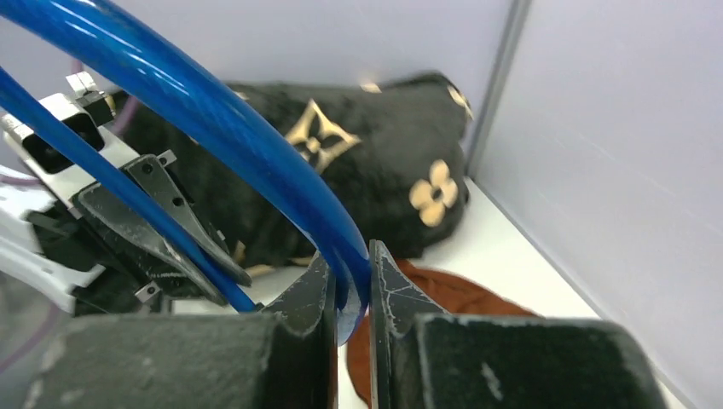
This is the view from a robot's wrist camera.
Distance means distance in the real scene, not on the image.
point <402, 101> ↔ point <401, 62> distance: 5.4 inches.
depth excess of point <514, 256> over point <642, 295>: 5.9 inches.
closest between point <296, 305> and point <56, 232>: Point <296, 305>.
point <402, 101> depth estimate: 26.2 inches.
point <401, 62> distance to camera: 29.7 inches.
depth to point <603, 178>: 25.0 inches.
